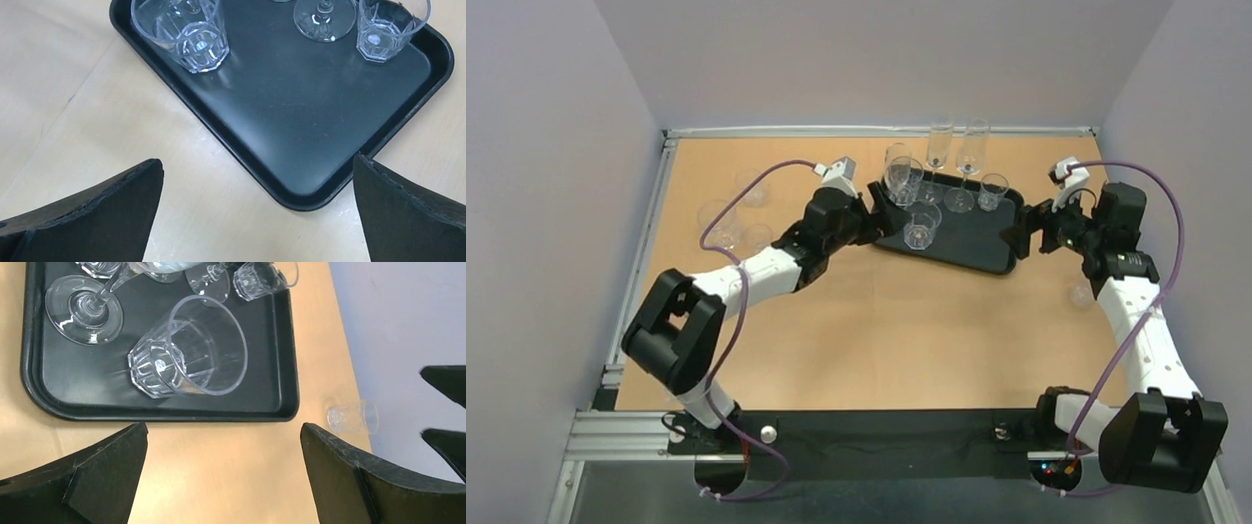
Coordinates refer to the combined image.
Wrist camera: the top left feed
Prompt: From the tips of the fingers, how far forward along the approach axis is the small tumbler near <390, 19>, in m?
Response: Roughly 0.226m.

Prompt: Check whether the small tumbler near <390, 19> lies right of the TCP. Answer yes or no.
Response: yes

